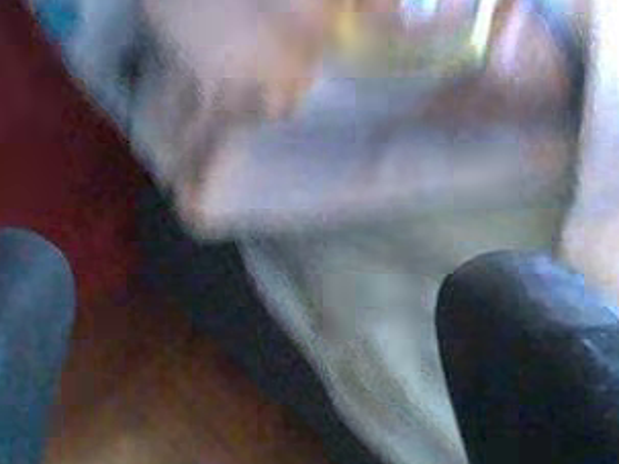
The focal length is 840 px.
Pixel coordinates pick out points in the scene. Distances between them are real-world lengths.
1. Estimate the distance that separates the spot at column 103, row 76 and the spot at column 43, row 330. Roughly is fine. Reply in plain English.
The spot at column 103, row 76 and the spot at column 43, row 330 sit about 32cm from each other.
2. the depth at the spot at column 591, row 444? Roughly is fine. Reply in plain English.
The spot at column 591, row 444 appears at a camera distance of 7cm.
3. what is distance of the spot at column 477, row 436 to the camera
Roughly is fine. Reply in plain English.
Relative to the camera, the spot at column 477, row 436 sits at a depth of 10cm.
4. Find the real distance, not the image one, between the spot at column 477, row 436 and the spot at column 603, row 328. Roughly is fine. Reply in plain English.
The straight-line distance between the spot at column 477, row 436 and the spot at column 603, row 328 is 2cm.
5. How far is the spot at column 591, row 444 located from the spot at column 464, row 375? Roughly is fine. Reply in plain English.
In the real scene, the spot at column 591, row 444 and the spot at column 464, row 375 are separated by 3cm, point to point.
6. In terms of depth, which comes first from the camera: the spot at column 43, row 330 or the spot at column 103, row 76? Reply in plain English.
The nearer to the camera, of the spot at column 43, row 330 and the spot at column 103, row 76, is the spot at column 43, row 330.
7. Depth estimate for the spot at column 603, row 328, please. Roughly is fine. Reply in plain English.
The camera sees the spot at column 603, row 328 at a depth of 8cm.
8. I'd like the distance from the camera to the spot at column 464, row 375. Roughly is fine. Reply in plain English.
Measured from the camera, the spot at column 464, row 375 is 10cm away.
